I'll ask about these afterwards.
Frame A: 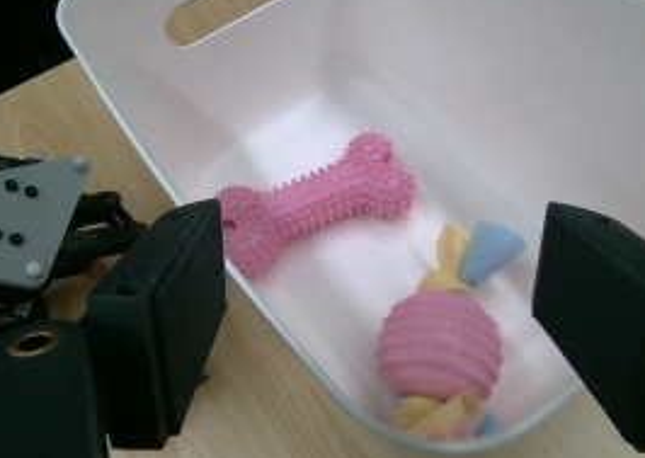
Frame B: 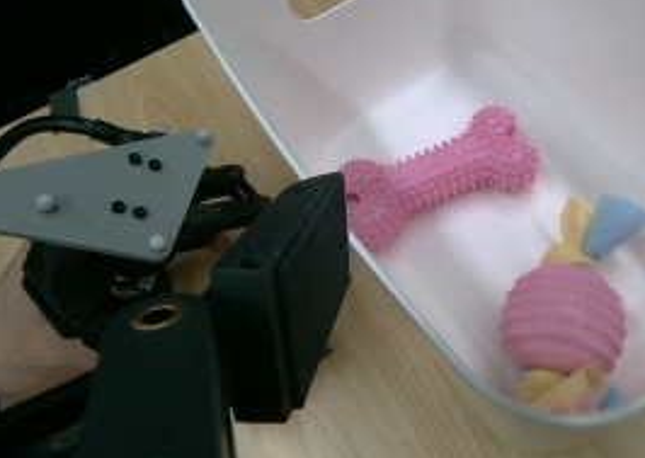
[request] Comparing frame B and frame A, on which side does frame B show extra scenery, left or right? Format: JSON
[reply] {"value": "left"}
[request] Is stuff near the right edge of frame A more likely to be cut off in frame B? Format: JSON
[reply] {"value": "yes"}
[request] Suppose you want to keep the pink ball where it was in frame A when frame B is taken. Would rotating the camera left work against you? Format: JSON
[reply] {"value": "yes"}
